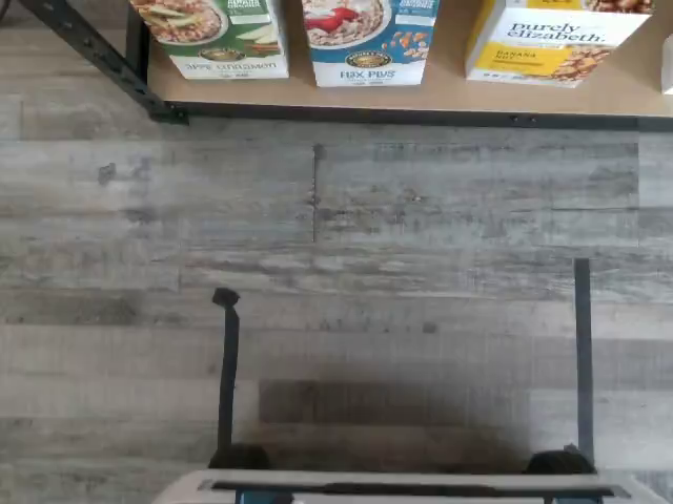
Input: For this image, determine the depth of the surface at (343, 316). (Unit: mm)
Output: 841mm.
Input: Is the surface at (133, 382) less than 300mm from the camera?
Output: No.
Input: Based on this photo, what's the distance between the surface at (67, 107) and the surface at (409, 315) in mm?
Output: 541mm.
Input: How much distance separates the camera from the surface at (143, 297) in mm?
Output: 852mm.
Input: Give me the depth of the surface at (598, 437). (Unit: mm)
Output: 826mm.
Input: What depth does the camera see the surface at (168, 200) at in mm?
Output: 856mm.
